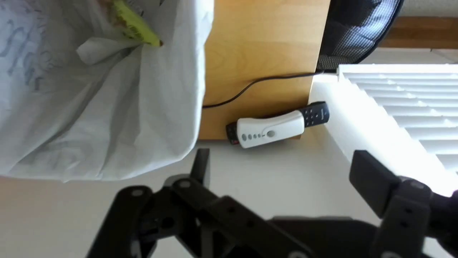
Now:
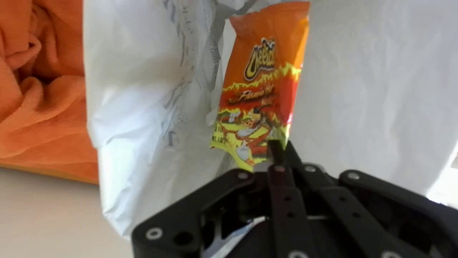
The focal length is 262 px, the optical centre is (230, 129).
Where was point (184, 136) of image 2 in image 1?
[57, 79]
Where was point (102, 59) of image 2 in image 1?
out of view
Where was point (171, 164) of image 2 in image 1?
[35, 106]
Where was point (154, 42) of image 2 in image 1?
out of view
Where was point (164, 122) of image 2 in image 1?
[11, 69]
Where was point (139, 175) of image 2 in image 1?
out of view
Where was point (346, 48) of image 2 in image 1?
out of view
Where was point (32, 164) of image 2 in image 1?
out of view
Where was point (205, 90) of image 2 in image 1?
[85, 30]
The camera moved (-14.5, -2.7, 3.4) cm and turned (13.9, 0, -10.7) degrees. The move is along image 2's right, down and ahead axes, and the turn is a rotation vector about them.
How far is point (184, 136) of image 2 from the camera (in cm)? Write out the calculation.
Same point in image 1: (57, 79)
Lens distortion: small
Corrected for the turn = (57, 79) rotated by (-13.9, 0, 10.7) degrees = (68, 113)
Shift in x = 68 - 184 = -116 px
Pixels from centre = 68 - 230 = -162 px
Depth = (focal length * move right - pixels from centre * move ahead) / shift = (262 * (-14.5) - (-162) * 3.4) / (-116) = (-3799 - (-550.8)) / (-116) = -3248.2 / (-116) = 28.0 cm
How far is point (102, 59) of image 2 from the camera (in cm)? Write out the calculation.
Same point in image 1: out of view, so can't triangulate
Estimated depth ~ 14.2 cm
